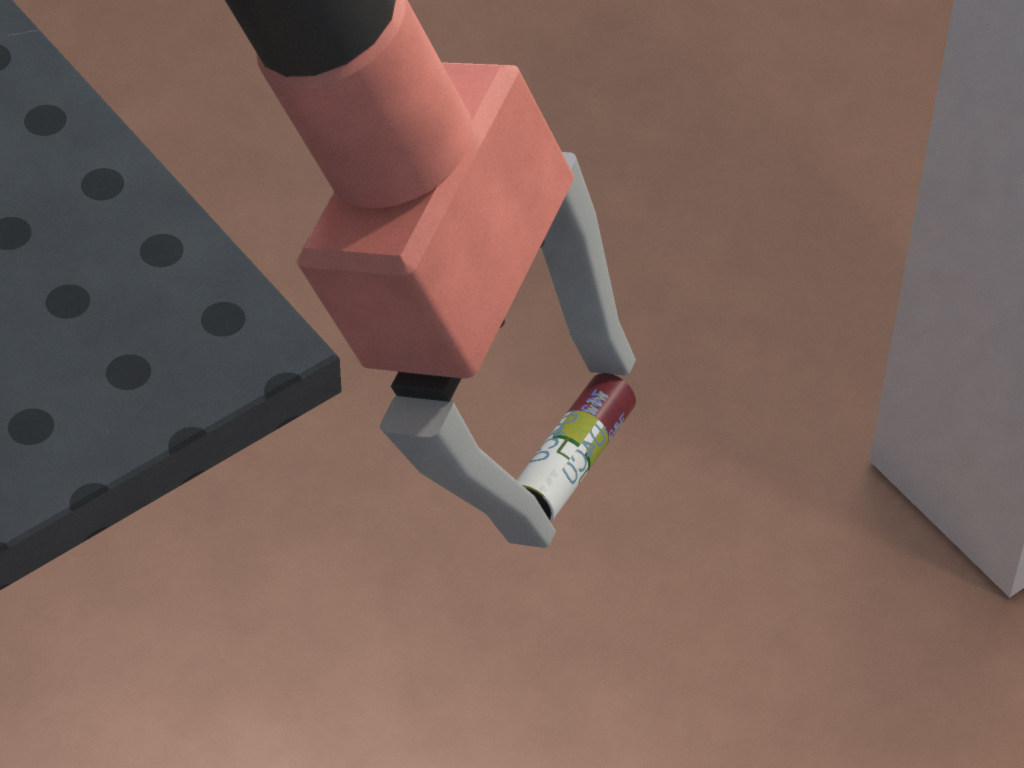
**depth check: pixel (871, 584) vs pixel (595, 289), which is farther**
Pixel (871, 584)

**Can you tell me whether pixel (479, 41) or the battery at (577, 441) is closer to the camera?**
The battery at (577, 441)

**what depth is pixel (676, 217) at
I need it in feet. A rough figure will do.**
9 ft

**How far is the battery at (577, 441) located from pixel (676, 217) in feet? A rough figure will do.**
5 ft

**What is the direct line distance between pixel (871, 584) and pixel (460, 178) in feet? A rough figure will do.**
5 ft

